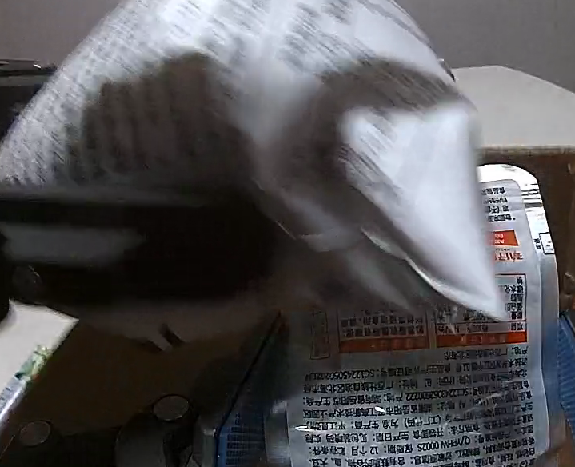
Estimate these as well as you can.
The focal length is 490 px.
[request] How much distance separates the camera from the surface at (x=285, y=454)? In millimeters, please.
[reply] Measured from the camera, the surface at (x=285, y=454) is 95 millimetres away.
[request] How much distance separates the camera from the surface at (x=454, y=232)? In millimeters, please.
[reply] Measured from the camera, the surface at (x=454, y=232) is 63 millimetres away.
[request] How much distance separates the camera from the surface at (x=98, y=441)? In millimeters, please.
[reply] Measured from the camera, the surface at (x=98, y=441) is 80 millimetres away.
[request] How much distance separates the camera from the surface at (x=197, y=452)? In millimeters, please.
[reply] Measured from the camera, the surface at (x=197, y=452) is 75 millimetres away.
